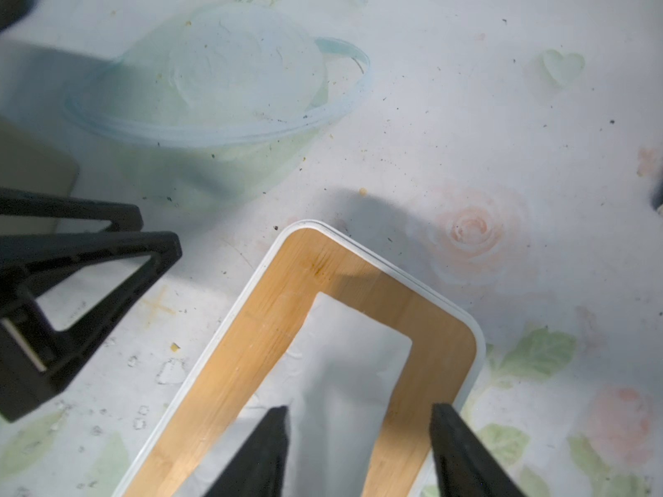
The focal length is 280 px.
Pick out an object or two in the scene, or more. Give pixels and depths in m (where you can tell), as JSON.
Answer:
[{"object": "tissue box", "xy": [295, 276], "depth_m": 0.154}, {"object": "tissue paper", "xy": [351, 365]}]

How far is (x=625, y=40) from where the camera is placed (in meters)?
0.227

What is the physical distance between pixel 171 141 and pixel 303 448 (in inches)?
10.03

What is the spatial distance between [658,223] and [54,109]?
1.702ft

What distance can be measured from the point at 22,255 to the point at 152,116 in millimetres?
201

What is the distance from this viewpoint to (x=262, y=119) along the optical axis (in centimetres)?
25.3

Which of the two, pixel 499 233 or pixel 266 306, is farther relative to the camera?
pixel 499 233

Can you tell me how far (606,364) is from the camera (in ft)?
0.576

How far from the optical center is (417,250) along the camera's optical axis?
0.209 m

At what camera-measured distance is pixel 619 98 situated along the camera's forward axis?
0.216m

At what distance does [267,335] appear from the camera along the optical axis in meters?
0.148

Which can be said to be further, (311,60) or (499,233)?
(311,60)

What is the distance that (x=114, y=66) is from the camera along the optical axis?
0.940ft

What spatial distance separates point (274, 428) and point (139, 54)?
0.344 metres

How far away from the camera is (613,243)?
7.56 inches

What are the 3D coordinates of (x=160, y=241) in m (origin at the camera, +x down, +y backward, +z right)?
(-0.003, -0.154, -0.089)

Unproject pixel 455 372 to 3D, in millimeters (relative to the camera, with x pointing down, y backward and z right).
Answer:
(57, -133, 62)

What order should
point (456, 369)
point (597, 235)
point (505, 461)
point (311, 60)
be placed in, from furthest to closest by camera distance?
point (311, 60)
point (597, 235)
point (505, 461)
point (456, 369)
